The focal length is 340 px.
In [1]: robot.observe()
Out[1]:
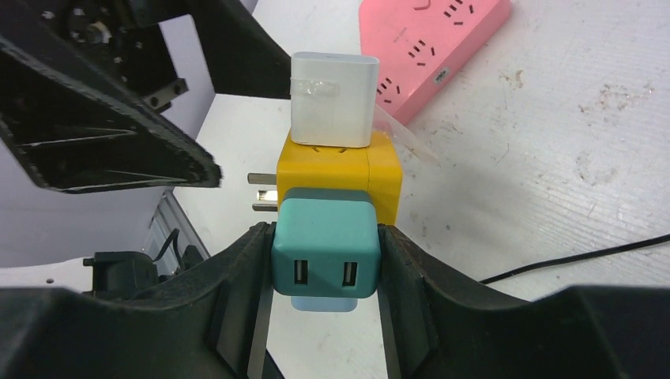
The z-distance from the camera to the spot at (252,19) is 204 millimetres.
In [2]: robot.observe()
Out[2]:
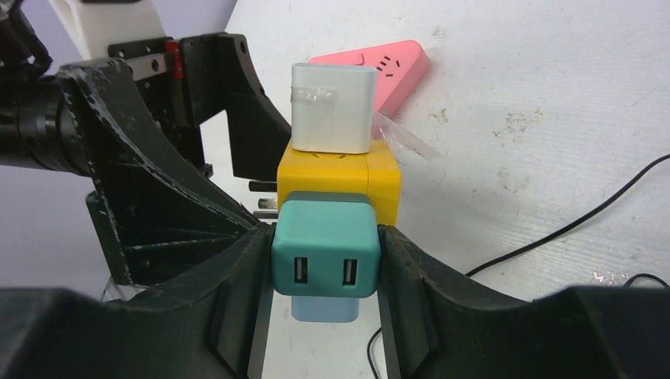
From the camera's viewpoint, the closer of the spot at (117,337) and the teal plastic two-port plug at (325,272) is the spot at (117,337).
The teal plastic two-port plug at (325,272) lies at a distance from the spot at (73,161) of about 156 millimetres.
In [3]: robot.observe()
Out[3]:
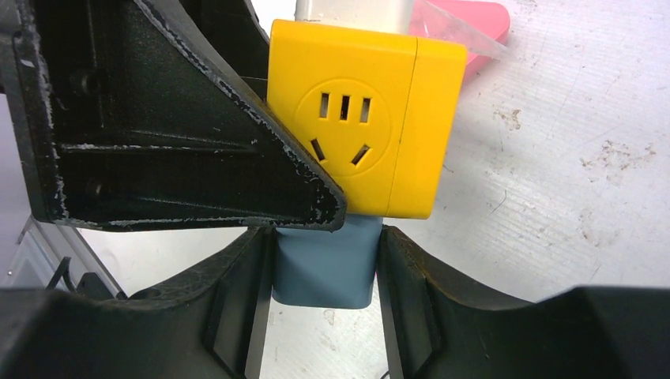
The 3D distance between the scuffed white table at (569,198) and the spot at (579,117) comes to 56 millimetres.
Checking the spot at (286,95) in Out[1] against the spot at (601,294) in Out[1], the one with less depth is the spot at (601,294) in Out[1].
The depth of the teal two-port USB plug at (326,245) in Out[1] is 121 millimetres.
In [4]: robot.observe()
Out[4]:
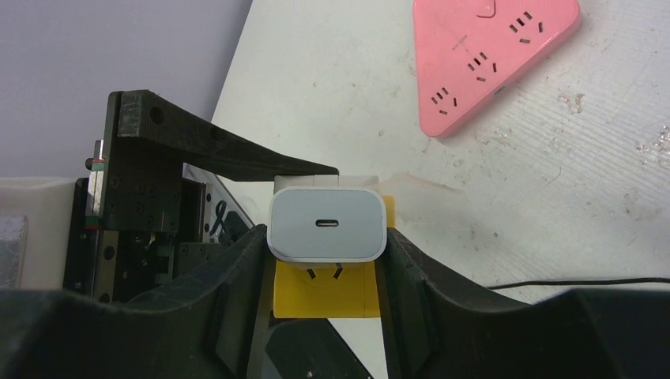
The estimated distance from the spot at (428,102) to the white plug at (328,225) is 240 millimetres.
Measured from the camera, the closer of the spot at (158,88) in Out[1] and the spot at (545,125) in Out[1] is the spot at (158,88) in Out[1].
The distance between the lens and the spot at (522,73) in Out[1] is 264 millimetres.
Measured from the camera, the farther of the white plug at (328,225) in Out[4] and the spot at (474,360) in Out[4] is the white plug at (328,225) in Out[4].
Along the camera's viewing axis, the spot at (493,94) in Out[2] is 297 millimetres out.
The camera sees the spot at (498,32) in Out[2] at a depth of 312 millimetres.
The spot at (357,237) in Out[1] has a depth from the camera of 126 millimetres.
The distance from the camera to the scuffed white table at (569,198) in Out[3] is 223 millimetres.
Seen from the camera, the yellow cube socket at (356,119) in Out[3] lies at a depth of 104 millimetres.
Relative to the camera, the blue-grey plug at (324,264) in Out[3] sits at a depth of 128 millimetres.
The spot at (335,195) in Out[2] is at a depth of 156 millimetres.
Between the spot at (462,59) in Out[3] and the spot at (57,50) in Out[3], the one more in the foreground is the spot at (57,50) in Out[3].
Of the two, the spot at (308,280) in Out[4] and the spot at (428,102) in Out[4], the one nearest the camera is the spot at (308,280) in Out[4].
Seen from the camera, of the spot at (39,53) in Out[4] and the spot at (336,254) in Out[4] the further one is the spot at (39,53) in Out[4].
